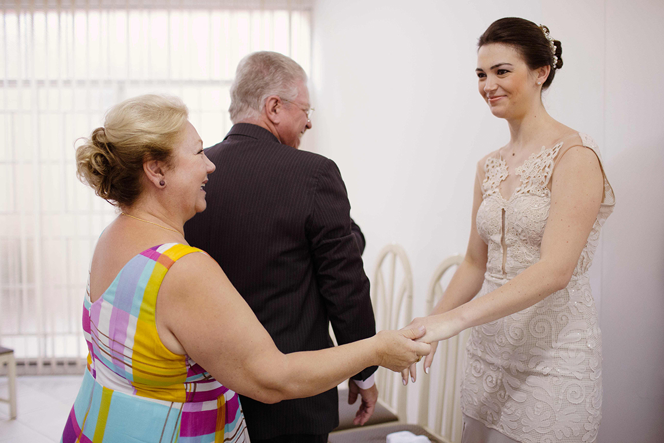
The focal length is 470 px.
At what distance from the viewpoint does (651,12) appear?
4.40ft

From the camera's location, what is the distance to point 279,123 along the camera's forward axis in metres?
1.34

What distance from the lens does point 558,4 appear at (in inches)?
60.4

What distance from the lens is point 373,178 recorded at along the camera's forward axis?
10.2ft

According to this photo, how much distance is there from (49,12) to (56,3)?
0.31 feet

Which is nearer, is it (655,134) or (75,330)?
(655,134)

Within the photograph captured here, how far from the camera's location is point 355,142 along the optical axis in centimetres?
334

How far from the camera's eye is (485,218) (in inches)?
52.6

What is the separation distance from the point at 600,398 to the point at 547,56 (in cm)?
91

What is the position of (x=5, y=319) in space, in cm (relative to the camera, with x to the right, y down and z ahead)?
(-271, 81, 387)

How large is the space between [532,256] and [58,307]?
155 inches

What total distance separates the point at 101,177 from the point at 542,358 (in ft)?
3.65

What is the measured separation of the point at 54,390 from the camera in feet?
11.8

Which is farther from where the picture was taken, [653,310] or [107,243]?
[653,310]

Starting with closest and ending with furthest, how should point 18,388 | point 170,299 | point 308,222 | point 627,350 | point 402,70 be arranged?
point 170,299 → point 308,222 → point 627,350 → point 402,70 → point 18,388

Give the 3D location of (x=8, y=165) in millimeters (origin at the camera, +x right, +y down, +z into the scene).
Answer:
(-2653, -460, 3832)

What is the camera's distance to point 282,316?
1195 mm

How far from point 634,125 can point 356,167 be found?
2.14 m

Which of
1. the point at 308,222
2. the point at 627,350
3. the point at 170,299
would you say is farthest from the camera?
the point at 627,350

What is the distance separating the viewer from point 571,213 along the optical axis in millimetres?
1099

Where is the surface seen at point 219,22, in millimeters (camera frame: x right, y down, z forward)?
(-945, -1662, 3904)

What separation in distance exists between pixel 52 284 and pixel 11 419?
1147 millimetres

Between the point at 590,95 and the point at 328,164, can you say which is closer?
the point at 328,164
